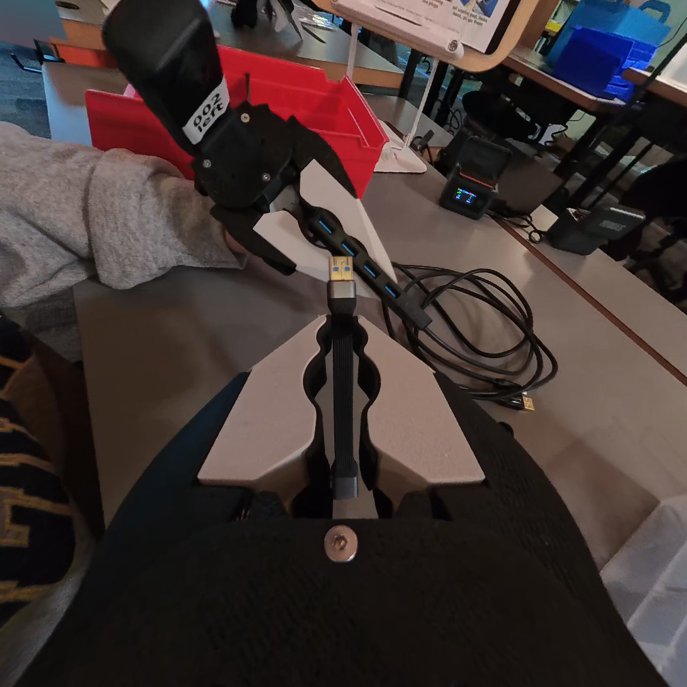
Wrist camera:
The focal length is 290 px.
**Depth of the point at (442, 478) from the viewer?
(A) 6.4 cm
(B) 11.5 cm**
(A) 6.4 cm

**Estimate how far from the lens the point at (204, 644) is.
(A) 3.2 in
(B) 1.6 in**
(B) 1.6 in

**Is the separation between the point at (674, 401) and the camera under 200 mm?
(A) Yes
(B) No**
(B) No

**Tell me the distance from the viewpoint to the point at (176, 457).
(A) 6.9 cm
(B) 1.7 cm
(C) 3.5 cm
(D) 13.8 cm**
(A) 6.9 cm

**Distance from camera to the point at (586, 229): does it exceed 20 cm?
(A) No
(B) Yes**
(B) Yes

